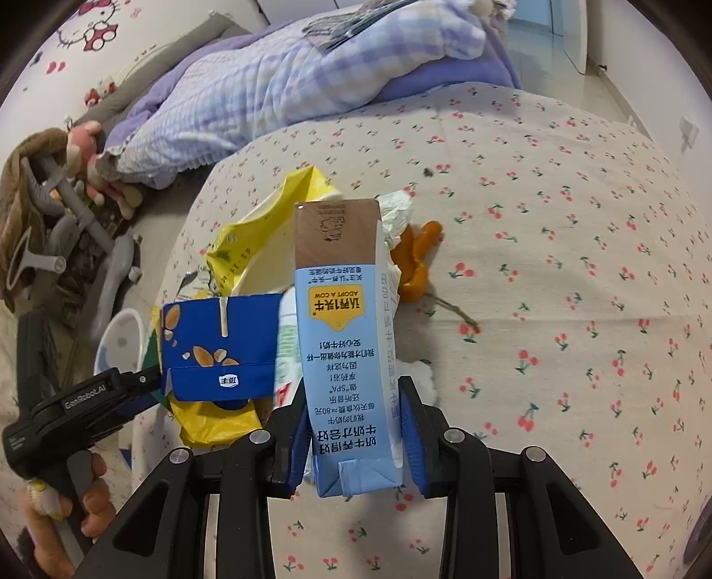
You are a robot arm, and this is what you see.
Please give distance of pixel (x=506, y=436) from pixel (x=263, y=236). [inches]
8.7 in.
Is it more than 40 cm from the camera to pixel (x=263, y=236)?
No.
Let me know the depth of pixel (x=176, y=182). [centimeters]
113.8 cm.
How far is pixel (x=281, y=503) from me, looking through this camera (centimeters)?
14.5 cm.
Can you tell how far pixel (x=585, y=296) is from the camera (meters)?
0.149 m.
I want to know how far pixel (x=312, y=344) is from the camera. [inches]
3.7 in.
